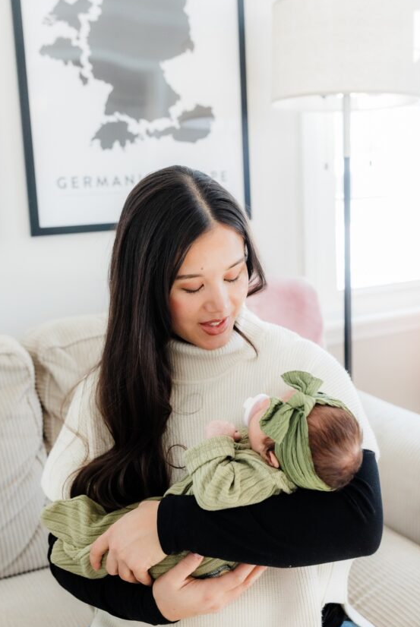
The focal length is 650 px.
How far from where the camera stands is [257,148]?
7.00ft

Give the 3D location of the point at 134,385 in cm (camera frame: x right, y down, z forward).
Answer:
(-12, 11, 101)

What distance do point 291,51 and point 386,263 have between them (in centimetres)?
107

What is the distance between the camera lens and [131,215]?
0.97 metres

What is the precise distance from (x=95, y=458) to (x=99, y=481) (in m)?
0.05

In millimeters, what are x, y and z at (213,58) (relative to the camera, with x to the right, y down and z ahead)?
(9, -788, 2007)

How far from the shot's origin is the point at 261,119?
2.12 meters

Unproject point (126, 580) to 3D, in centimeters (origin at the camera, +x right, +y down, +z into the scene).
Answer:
(-12, 38, 93)

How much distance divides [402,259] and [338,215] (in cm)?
43

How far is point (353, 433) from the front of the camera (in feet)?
2.60

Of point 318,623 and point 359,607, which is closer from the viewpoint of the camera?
point 318,623

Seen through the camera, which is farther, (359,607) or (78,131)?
(78,131)

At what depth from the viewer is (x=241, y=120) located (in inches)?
81.9

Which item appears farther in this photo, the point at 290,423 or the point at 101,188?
the point at 101,188

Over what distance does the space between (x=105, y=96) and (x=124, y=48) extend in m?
0.15

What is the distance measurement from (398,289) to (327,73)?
110 cm

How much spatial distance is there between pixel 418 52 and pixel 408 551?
130cm

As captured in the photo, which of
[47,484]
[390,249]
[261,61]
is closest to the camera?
[47,484]

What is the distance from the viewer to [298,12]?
1.72m

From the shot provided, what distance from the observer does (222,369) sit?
1.05 meters

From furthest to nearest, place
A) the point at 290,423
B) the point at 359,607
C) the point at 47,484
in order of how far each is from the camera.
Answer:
the point at 359,607 > the point at 47,484 > the point at 290,423

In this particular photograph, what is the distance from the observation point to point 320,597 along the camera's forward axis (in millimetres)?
967

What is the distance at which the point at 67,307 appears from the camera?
194cm
